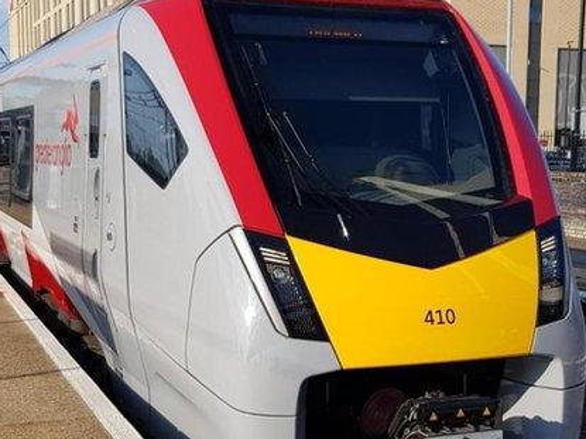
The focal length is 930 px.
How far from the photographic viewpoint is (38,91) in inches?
337

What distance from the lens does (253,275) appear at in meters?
4.26

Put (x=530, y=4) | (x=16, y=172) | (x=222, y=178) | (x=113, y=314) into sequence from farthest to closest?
(x=530, y=4)
(x=16, y=172)
(x=113, y=314)
(x=222, y=178)

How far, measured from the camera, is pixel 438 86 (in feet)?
17.7

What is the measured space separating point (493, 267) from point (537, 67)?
63.2m

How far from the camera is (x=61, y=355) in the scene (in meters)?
7.23

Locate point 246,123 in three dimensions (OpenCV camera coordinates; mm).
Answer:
(-236, -491, 4739)

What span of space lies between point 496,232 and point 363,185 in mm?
723

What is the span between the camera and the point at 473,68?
5.47 m

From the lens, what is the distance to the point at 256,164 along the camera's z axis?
4579 millimetres

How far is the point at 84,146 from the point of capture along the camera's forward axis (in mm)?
6554

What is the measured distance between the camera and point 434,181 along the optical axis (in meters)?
5.05

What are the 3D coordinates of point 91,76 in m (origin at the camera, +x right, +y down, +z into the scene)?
(-1.38, -0.98, 6.42)

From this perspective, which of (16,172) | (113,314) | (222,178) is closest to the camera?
(222,178)

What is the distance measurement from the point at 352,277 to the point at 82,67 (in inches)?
130

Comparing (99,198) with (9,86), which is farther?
(9,86)

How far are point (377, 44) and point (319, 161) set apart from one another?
96 centimetres

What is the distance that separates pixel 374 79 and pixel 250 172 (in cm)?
116

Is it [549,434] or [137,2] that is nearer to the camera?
[549,434]

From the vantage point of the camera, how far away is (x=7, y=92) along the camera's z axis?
10.7 m

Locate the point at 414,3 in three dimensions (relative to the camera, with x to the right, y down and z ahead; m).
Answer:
(0.74, -1.32, 5.61)

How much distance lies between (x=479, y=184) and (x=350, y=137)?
75 cm
